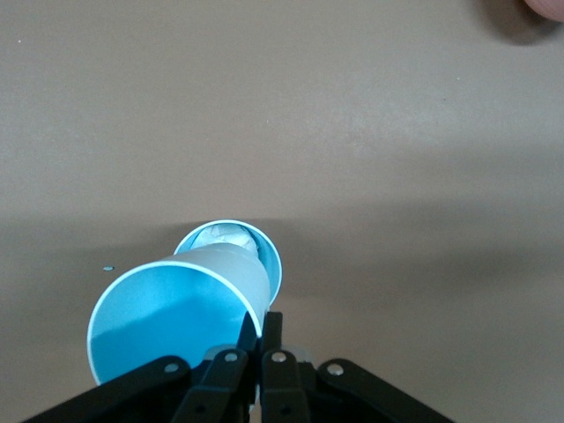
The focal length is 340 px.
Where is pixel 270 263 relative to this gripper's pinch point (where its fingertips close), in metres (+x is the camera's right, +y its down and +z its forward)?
(-0.002, -0.019, 0.148)

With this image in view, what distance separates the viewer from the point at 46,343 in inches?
11.58

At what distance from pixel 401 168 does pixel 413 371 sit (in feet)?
0.70

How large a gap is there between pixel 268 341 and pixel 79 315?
0.24m

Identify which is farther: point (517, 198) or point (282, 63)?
point (517, 198)

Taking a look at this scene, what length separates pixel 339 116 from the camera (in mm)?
312

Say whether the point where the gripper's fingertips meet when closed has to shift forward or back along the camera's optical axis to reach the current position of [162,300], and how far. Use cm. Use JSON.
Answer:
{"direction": "forward", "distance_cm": 3.0}

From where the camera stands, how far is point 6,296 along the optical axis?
284mm

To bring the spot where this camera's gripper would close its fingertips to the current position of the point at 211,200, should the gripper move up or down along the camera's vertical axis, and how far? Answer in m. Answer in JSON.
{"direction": "up", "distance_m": 0.075}

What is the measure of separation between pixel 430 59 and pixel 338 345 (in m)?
0.29

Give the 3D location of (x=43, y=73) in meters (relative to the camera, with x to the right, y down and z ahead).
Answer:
(-0.191, -0.112, 0.268)

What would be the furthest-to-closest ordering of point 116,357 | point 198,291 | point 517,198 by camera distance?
point 517,198 > point 198,291 > point 116,357

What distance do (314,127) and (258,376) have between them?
23.1cm

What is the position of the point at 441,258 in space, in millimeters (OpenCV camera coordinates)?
(161, 44, 348)

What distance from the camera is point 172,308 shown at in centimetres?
19.9

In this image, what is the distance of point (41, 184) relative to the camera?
0.28 m

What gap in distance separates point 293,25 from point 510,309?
0.37 meters

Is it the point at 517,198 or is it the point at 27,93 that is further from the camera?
the point at 517,198

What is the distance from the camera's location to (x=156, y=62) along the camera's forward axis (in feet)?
0.92

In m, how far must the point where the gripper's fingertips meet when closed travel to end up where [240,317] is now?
0.07

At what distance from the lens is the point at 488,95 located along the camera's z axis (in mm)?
335

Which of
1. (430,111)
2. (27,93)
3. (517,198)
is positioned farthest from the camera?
(517,198)

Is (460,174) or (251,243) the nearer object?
(251,243)

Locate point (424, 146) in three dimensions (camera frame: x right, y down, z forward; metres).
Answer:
(0.135, -0.066, 0.330)

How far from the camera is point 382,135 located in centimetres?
32.1

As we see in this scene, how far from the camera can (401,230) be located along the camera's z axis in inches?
13.24

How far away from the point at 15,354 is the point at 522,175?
50.8cm
